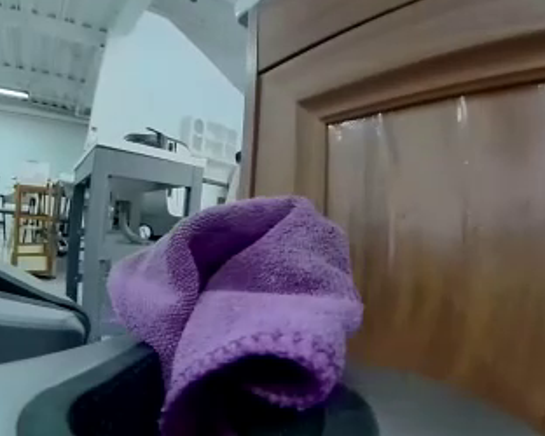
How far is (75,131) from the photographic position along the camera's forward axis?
14.081 feet

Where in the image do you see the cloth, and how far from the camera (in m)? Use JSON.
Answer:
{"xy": [241, 313], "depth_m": 0.077}

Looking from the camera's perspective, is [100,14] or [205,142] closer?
[100,14]

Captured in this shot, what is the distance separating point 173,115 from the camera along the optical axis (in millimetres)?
3471

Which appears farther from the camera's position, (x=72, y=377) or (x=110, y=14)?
(x=110, y=14)

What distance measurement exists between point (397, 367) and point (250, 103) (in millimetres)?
185

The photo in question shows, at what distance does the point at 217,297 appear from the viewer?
8.6 centimetres

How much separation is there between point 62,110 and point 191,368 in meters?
6.268

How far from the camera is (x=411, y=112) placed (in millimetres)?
120

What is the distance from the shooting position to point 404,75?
117 mm

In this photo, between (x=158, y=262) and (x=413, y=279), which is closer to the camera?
(x=158, y=262)

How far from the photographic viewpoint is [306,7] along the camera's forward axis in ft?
0.501

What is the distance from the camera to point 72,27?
7.406 ft

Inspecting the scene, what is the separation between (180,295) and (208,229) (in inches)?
1.04

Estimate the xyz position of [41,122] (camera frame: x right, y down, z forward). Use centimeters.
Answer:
(-453.8, -193.3, 375.2)

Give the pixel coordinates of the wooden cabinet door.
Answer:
(510, 260)

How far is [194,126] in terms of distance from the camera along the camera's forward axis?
3811mm

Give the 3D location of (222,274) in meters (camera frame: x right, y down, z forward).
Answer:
(-0.017, 0.020, 0.092)

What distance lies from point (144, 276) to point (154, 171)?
793 mm
